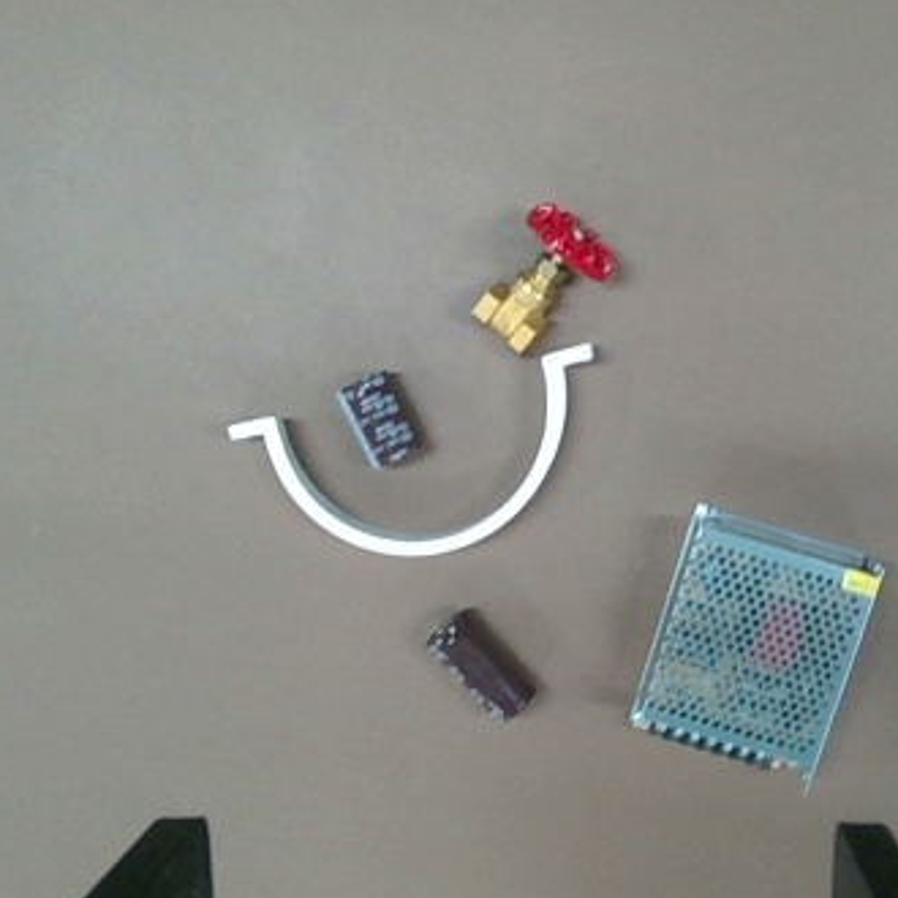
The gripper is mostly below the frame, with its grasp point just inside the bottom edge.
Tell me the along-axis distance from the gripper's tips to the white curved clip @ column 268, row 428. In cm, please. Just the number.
40.4
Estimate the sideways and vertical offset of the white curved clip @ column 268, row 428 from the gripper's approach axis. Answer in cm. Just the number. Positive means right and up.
-16.1, 5.6
